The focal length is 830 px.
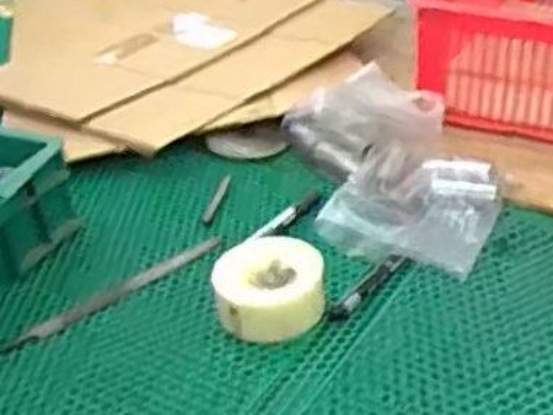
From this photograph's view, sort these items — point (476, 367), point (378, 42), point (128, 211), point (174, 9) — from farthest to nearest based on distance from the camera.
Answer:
point (174, 9), point (378, 42), point (128, 211), point (476, 367)

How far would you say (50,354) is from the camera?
750mm

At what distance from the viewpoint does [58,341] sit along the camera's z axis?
761mm

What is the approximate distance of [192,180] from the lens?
952mm

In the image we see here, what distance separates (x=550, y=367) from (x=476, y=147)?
0.34 metres

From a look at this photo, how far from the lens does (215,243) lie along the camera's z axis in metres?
0.87

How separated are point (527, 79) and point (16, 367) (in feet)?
2.02

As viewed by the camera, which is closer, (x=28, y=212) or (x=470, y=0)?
(x=28, y=212)

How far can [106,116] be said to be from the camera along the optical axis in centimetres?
110.4

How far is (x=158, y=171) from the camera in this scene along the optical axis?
0.96 meters

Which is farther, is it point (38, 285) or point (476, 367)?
point (38, 285)

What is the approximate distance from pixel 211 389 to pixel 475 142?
1.454 ft

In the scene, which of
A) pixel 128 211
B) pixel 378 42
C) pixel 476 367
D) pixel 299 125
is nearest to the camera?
pixel 476 367

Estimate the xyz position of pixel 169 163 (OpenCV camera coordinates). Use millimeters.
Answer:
(-121, -50, 968)

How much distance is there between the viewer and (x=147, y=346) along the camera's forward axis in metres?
0.74

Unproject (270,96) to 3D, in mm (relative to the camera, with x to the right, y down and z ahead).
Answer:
(-7, -144, 1096)

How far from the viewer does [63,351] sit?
0.75 m

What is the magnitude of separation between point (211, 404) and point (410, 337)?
175 millimetres

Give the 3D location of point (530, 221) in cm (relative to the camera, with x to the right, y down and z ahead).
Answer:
(25.4, 1.4, 81.8)

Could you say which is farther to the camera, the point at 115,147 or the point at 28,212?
the point at 115,147

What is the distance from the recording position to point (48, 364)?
29.05 inches

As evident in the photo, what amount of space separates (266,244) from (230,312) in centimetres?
8.2

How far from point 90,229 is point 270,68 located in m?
0.48
